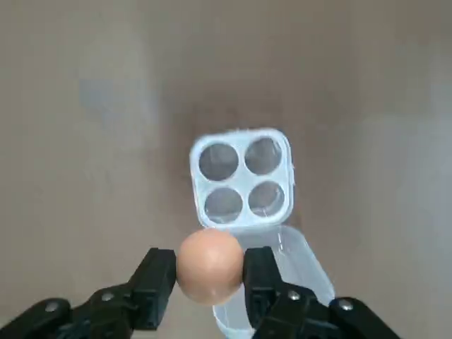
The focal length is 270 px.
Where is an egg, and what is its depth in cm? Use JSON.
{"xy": [210, 253], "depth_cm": 12.4}
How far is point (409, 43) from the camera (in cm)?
31.3
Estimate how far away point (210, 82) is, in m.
0.282
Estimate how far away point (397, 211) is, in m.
0.353
